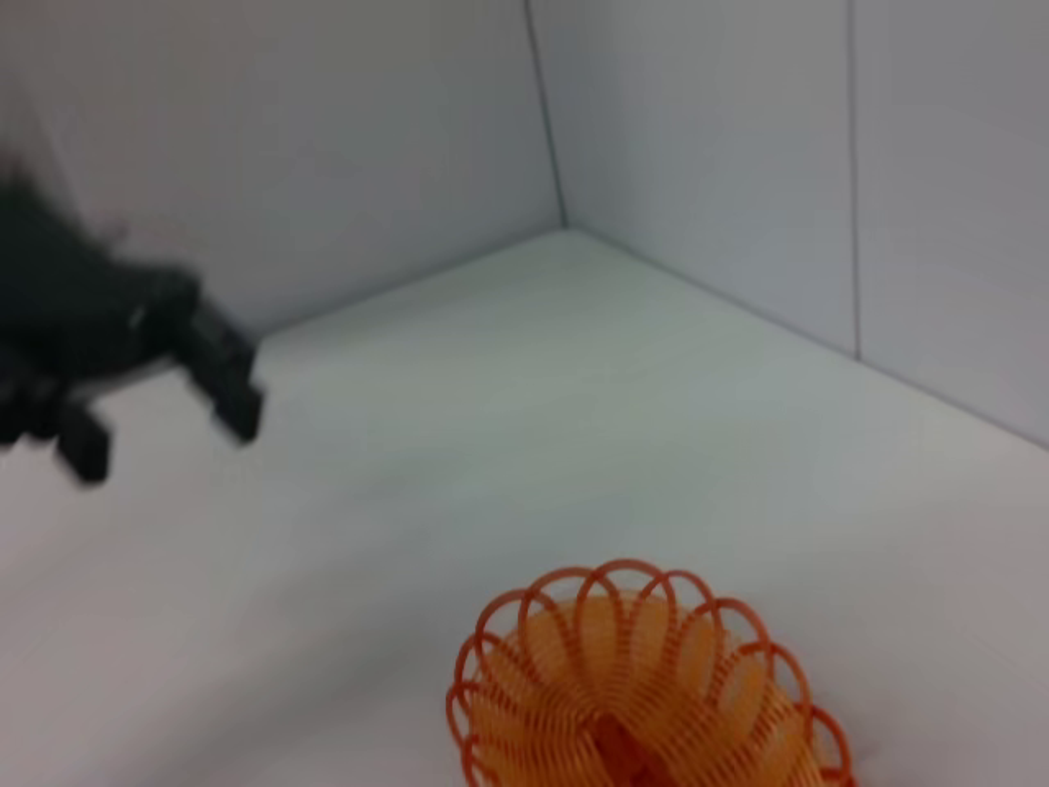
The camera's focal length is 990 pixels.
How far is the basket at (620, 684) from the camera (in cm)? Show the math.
Actual size: about 15.3 cm
Edges: (456, 673), (802, 673)
Size in the image = 802 - 456 = 346 px
Distance from the camera = focal length * actual size / size in the image = 990 * 15.3 / 346 = 43.8 cm
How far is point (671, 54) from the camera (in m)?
0.692
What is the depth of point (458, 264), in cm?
93.0
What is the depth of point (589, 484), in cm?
57.1
